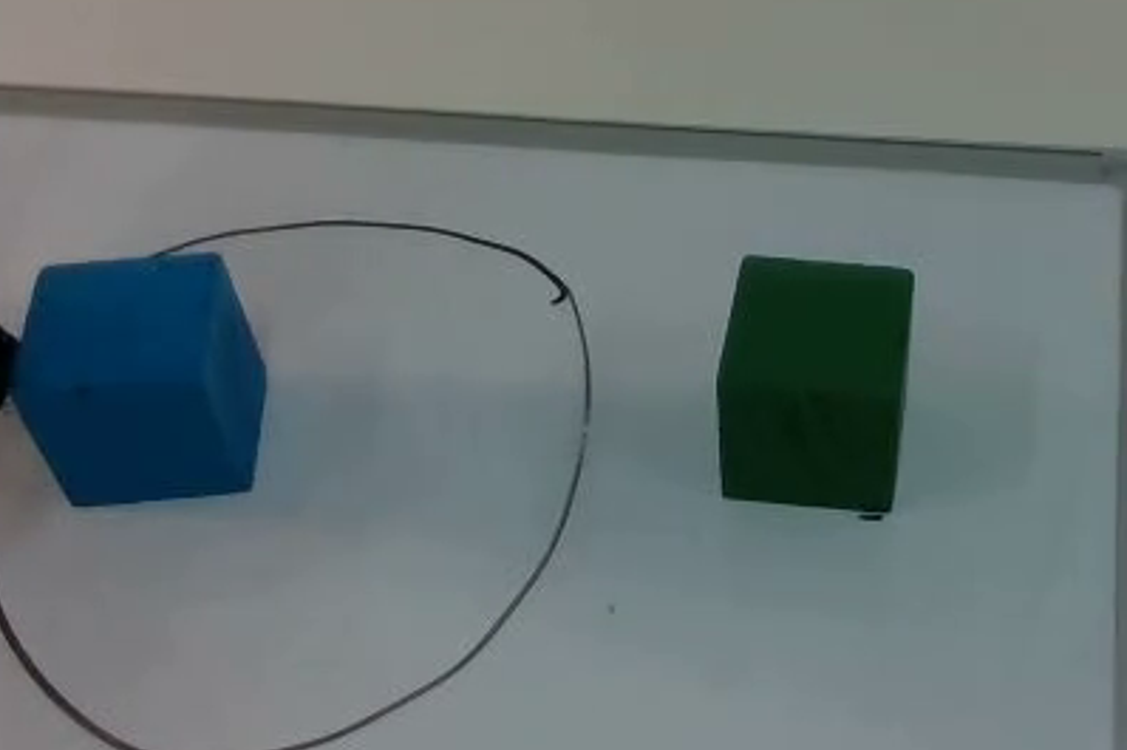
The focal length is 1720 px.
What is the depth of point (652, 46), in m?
0.64
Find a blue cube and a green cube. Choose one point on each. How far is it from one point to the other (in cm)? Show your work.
Blue cube: at (148, 377), depth ≈ 45.4 cm
Green cube: at (814, 377), depth ≈ 45.0 cm
Offset in the image plane ≈ 17.4 cm
Depth offset = 45.4 - 45.0 = 0.4 cm
Total distance = √(offset in the image plane² + depth offset²) = √(17.4² + 0.4²) = 17.4 cm
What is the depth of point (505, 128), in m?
0.60
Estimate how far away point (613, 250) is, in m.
0.56
